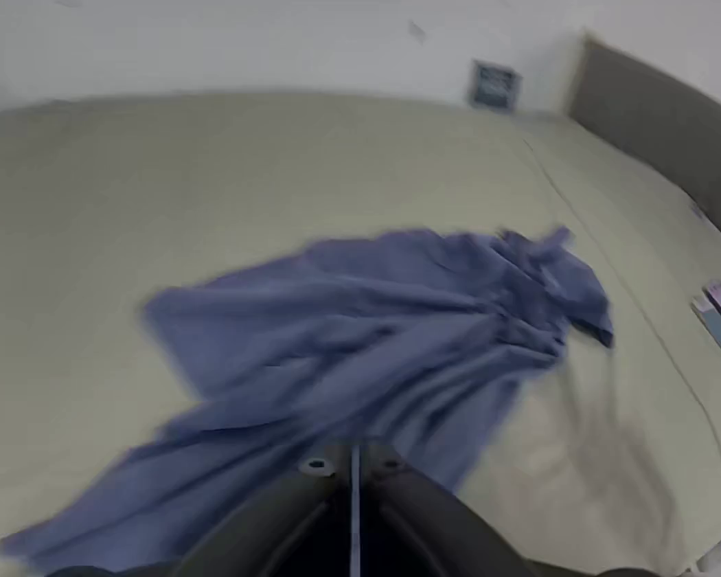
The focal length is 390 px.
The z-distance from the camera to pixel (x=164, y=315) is 16 in.
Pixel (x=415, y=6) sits 36 in from the camera.
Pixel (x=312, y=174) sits 29 in from the camera.
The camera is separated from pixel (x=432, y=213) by 27 in.
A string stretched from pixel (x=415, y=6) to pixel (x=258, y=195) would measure 30 in.
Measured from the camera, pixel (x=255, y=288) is 18 in away.
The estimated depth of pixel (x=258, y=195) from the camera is 26 in.
